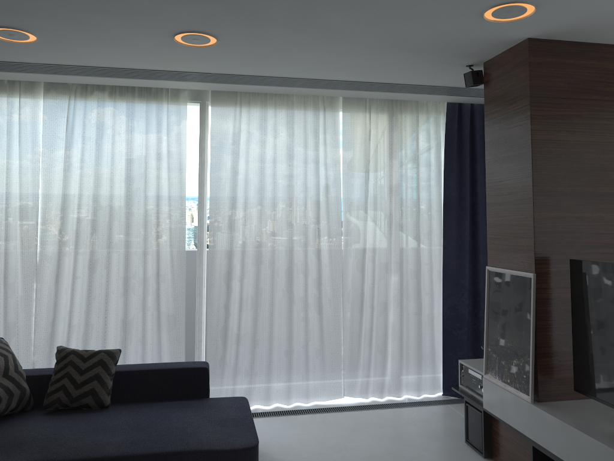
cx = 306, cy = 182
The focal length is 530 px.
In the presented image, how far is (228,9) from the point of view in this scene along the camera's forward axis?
2.67 m

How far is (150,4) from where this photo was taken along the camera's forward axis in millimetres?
2606

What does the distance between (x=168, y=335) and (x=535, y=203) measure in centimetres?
290

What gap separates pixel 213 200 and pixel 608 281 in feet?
9.27

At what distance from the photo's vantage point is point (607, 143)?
311 centimetres

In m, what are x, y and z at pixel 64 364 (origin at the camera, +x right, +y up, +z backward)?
(-1.55, -1.15, -3.38)

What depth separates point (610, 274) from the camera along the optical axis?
8.57 feet

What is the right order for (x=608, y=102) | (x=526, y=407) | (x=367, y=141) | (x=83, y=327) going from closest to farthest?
(x=526, y=407), (x=608, y=102), (x=83, y=327), (x=367, y=141)

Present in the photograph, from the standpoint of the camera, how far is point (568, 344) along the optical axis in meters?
2.97

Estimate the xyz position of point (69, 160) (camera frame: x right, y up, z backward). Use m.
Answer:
(-1.84, 0.17, -4.10)

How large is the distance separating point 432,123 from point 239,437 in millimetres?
3048

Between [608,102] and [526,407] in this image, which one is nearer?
[526,407]

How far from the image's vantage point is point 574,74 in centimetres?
310

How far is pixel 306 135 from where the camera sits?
14.7ft

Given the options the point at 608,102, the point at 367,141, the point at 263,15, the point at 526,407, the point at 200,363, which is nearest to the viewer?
the point at 263,15

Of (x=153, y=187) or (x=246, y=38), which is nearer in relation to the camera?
(x=246, y=38)

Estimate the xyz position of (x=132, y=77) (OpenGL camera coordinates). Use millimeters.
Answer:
(-1284, 779, -3892)

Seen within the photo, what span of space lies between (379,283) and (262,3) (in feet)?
9.05

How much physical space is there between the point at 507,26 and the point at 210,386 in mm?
3346

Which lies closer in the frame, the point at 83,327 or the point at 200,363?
the point at 200,363

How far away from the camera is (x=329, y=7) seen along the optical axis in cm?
264

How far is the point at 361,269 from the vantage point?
4.45m

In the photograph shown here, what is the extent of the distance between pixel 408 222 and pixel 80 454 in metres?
3.01
